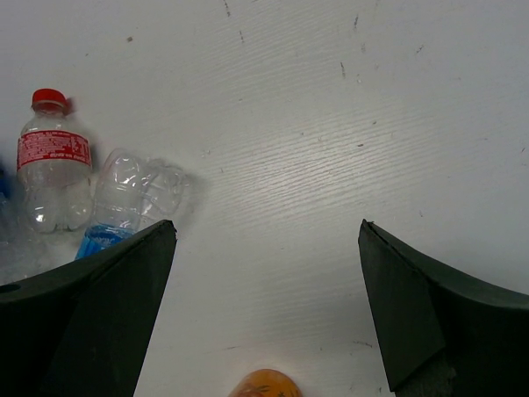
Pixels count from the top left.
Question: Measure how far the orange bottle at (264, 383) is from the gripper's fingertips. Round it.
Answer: Roughly 18 centimeters.

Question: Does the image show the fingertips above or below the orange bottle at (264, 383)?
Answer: Above.

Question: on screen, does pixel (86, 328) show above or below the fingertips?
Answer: Below.

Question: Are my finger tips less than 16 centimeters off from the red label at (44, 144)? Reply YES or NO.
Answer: NO.

